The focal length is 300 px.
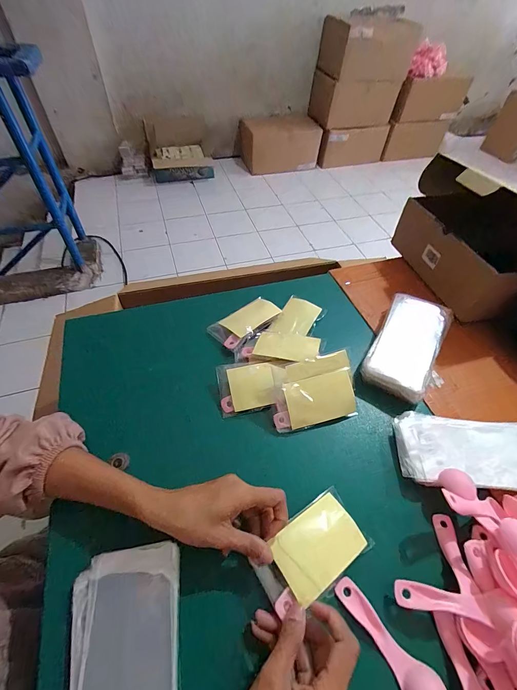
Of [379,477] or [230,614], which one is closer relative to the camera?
[230,614]

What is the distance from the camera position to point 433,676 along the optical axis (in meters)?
0.259

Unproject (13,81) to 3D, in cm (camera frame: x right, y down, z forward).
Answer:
(-97.4, -104.5, 119.7)

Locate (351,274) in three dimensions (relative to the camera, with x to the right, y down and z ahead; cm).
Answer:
(18.5, -13.9, 60.0)

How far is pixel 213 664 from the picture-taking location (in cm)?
25.9

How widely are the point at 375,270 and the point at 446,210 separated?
0.151 meters

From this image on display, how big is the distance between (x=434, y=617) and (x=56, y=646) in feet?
1.232

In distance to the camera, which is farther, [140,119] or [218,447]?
[140,119]

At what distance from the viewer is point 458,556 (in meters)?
0.306

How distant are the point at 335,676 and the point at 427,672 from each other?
10.7cm

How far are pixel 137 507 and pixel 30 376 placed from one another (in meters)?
1.553

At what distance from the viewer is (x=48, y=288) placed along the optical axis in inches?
61.90

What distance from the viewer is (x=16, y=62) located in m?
1.141

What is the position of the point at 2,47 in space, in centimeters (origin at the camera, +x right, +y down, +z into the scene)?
(-97.4, -113.0, 114.4)

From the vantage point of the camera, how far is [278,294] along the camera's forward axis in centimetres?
56.6

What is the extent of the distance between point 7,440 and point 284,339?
35.3cm

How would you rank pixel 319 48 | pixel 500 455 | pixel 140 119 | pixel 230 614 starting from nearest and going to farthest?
pixel 230 614 → pixel 500 455 → pixel 319 48 → pixel 140 119

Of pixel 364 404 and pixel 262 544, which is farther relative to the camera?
pixel 364 404

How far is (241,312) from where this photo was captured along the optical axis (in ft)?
1.647

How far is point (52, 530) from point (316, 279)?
52.9 centimetres

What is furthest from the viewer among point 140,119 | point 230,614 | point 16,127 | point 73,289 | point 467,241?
point 140,119

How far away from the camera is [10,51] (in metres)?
1.143

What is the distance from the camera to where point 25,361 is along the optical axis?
4.771 ft
